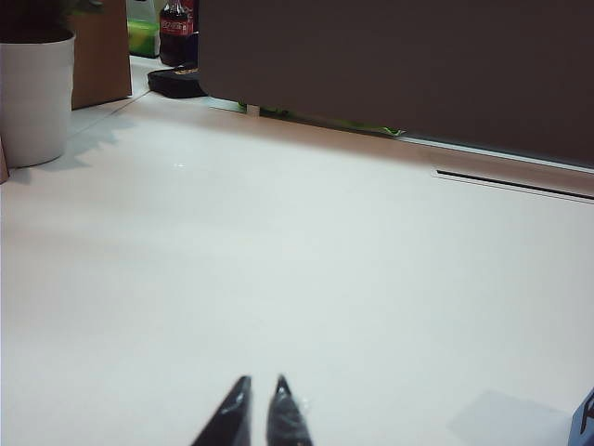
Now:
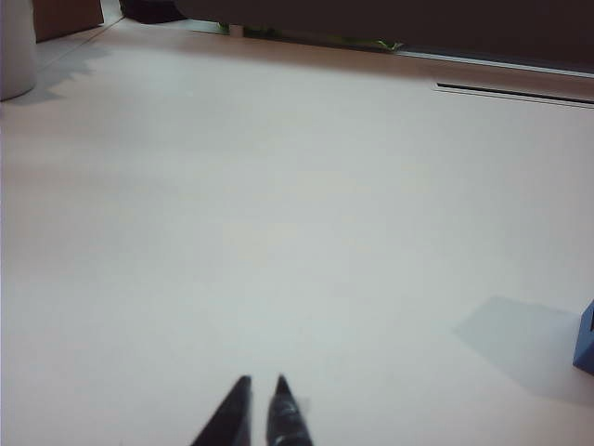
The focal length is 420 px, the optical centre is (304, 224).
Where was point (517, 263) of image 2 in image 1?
[511, 356]
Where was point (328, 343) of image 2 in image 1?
[326, 430]
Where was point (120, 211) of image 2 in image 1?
[134, 281]
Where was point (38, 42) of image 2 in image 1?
[72, 110]
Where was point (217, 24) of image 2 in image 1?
[236, 103]
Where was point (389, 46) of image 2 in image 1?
[392, 132]
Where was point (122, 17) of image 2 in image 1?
[149, 90]
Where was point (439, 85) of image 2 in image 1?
[439, 172]
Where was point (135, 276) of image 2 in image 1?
[144, 349]
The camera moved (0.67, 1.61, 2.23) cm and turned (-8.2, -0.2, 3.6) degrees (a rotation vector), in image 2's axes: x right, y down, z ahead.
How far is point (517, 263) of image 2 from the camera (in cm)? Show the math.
In image 1: (511, 356)
Lens distortion: small
Corrected for the turn = (511, 356) rotated by (8.2, 0.2, -3.6) degrees = (512, 280)
Shift in y = 280 - 263 = 17 px
Pixels from centre = 280 - 224 = 56 px
Depth = (focal length * move down - pixels from centre * move ahead) / shift = (420 * 1.61 - 56 * 2.23) / 17 = (676.2 - 124.88) / 17 = 551.32 / 17 = 32.4 cm
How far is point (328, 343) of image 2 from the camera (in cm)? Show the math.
In image 1: (326, 430)
Lens distortion: small
Corrected for the turn = (326, 430) rotated by (8.2, 0.2, -3.6) degrees = (337, 358)
Shift in y = 358 - 343 = 15 px
Pixels from centre = 358 - 224 = 134 px
Depth = (focal length * move down - pixels from centre * move ahead) / shift = (420 * 1.61 - 134 * 2.23) / 15 = (676.2 - 298.82) / 15 = 377.38 / 15 = 25.2 cm
